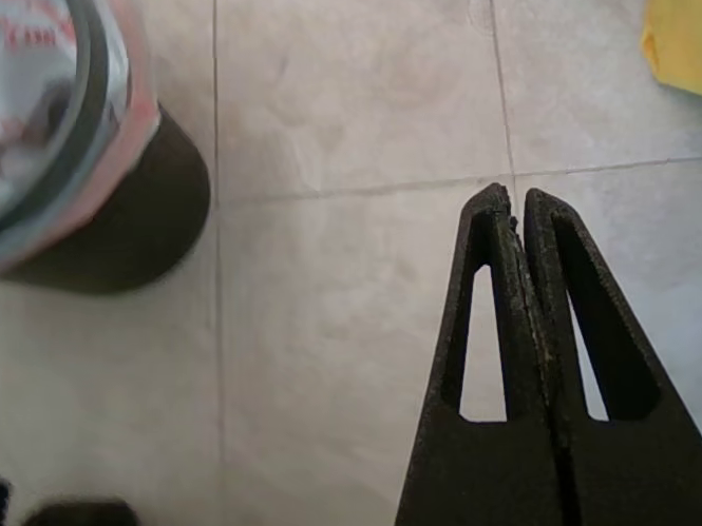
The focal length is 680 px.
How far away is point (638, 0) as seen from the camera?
673 millimetres

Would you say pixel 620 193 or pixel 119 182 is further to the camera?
pixel 620 193

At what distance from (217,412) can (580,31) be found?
1.739 feet

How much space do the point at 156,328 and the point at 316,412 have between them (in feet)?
0.584

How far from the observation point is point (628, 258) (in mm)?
634

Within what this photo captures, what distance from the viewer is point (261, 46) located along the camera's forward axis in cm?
73.7

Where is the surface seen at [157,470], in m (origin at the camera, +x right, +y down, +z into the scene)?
(-0.175, 0.193, 0.679)

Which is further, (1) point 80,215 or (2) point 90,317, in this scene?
(2) point 90,317

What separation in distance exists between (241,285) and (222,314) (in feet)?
0.110

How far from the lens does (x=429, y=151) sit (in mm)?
689

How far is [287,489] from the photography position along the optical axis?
25.77 inches

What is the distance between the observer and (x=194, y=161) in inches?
26.74

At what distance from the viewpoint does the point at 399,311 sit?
2.189 feet

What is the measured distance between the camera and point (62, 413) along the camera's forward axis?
0.704 m

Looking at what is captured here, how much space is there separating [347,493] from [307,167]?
32.1cm

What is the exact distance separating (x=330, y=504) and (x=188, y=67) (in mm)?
467

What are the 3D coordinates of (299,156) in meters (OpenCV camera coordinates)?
(-0.050, -0.110, 0.711)

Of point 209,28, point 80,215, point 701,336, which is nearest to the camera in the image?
point 80,215

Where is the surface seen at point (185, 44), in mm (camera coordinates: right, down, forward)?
(-172, -233, 754)

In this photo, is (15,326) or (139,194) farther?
(15,326)

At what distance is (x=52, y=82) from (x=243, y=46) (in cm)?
26.5

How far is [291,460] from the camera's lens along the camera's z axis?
65.9 cm

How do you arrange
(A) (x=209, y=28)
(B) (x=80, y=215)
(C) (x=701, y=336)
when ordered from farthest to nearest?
(A) (x=209, y=28) → (C) (x=701, y=336) → (B) (x=80, y=215)
